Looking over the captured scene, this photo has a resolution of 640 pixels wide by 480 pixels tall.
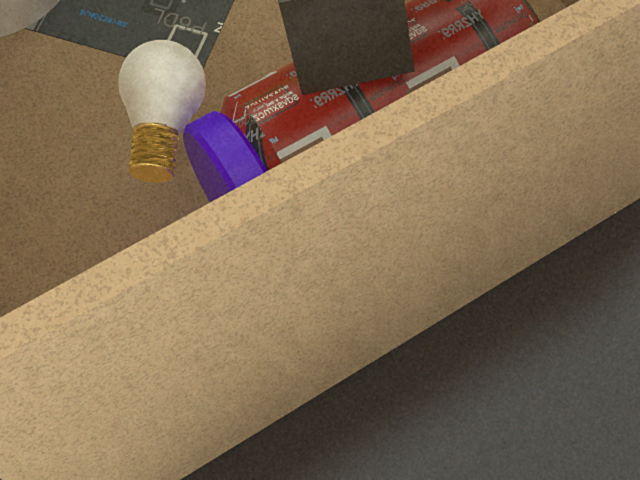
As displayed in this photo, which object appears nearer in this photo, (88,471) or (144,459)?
(88,471)

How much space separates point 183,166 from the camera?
428mm

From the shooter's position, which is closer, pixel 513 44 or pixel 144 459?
pixel 513 44

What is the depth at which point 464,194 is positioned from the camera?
0.298 meters

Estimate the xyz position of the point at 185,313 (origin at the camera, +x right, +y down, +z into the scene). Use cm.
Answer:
(-3.3, 1.8, 25.3)

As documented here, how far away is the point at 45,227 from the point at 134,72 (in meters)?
0.087

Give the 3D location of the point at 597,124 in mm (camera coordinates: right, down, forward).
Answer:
(86, -36, 315)

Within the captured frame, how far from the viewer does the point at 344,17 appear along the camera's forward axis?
1.123ft

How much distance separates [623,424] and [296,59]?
0.599 ft

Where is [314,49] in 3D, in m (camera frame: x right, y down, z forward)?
(-0.002, -0.066, 0.350)

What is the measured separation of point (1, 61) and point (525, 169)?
9.97 inches

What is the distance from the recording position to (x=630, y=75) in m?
0.296

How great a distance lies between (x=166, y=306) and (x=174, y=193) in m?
0.184

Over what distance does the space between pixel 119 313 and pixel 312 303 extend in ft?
0.267

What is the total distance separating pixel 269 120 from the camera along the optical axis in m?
0.361

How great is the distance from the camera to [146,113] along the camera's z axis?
1.202 ft

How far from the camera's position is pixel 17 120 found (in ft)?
1.435

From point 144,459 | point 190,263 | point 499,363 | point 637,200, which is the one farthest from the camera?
point 637,200

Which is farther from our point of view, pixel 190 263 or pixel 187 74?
pixel 187 74

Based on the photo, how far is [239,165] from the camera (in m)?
0.357

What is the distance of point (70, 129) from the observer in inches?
17.14

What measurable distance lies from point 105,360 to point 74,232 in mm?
176

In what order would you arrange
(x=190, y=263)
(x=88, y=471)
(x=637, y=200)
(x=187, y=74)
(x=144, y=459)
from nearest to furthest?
1. (x=190, y=263)
2. (x=88, y=471)
3. (x=144, y=459)
4. (x=187, y=74)
5. (x=637, y=200)
